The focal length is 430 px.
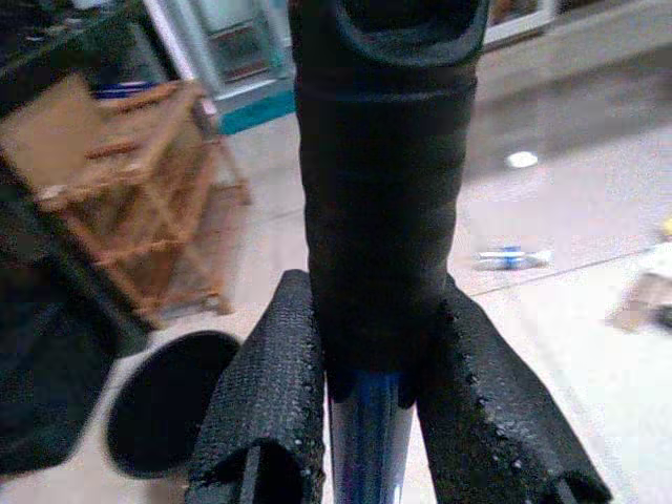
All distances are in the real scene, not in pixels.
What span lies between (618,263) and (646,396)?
30.6cm

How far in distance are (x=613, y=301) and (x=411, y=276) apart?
3.155 ft

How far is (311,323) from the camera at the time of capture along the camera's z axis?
7.2 centimetres

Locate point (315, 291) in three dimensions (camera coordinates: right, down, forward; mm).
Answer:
(-3, 7, 71)

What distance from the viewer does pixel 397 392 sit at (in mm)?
78

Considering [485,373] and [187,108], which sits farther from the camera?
[187,108]

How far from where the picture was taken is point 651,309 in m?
0.814

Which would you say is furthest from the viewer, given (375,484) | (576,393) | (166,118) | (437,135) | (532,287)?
(166,118)

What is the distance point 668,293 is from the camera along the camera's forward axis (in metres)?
0.828

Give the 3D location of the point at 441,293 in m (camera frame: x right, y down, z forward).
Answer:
(0.017, 0.008, 0.070)

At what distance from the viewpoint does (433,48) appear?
5.5cm

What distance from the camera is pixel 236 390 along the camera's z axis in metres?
0.061

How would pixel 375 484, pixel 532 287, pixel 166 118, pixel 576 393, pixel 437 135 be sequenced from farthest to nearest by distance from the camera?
1. pixel 166 118
2. pixel 532 287
3. pixel 576 393
4. pixel 375 484
5. pixel 437 135

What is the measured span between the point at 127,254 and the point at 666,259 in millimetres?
1195

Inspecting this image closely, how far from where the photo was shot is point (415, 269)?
6.3cm

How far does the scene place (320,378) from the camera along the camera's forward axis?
66mm

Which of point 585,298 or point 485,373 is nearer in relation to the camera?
point 485,373

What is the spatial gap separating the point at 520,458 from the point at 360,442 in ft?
0.140

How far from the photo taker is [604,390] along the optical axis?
0.734 metres

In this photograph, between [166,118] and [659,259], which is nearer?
[659,259]

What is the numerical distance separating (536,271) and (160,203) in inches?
33.67

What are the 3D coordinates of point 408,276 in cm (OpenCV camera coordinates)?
(1.1, 0.4, 6.3)

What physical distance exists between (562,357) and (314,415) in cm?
87.2
